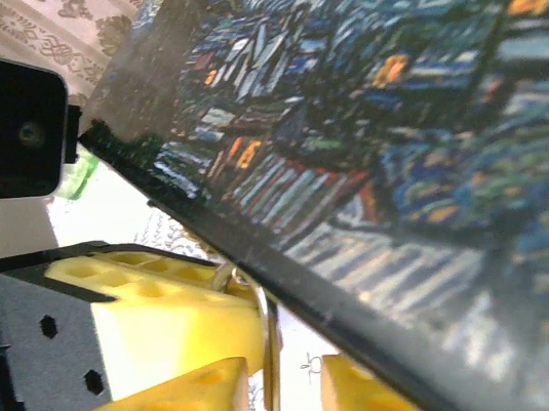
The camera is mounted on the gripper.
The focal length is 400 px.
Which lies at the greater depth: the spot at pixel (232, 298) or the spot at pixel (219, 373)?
the spot at pixel (232, 298)
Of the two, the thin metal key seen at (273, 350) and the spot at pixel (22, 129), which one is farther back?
the spot at pixel (22, 129)
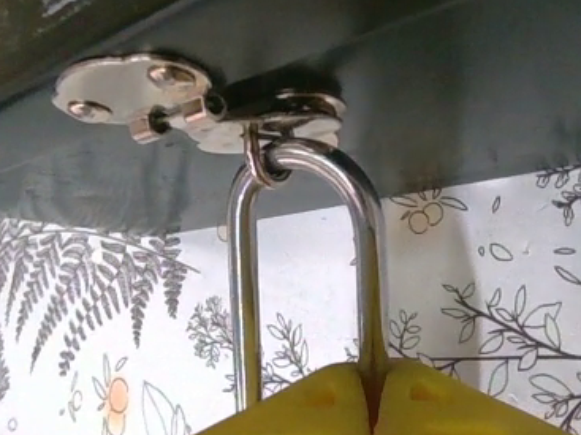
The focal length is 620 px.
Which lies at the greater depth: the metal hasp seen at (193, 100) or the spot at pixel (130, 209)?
the spot at pixel (130, 209)
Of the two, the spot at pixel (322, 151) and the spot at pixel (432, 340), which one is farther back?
the spot at pixel (432, 340)
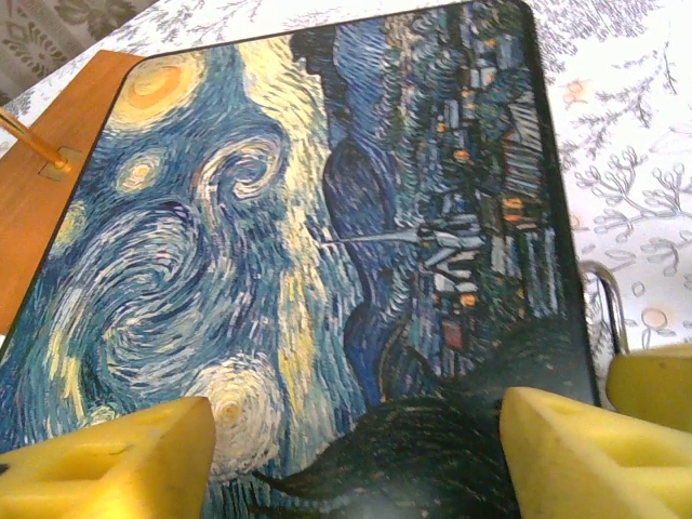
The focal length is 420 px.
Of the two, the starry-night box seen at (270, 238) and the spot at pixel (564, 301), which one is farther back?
the starry-night box seen at (270, 238)
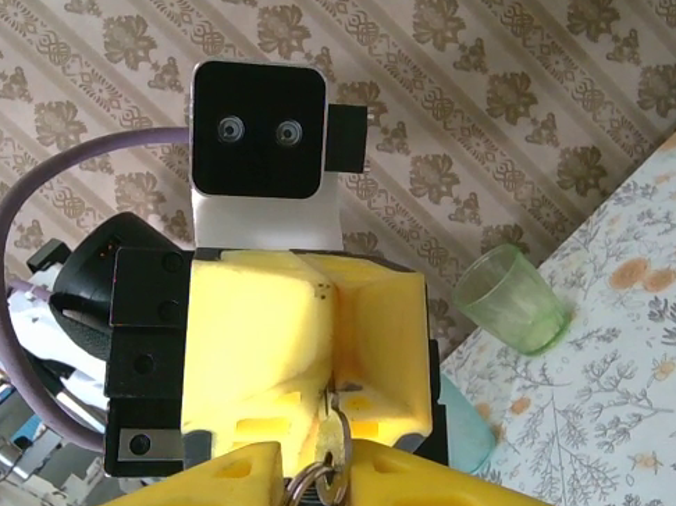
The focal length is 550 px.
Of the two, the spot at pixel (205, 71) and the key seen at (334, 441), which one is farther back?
the spot at pixel (205, 71)
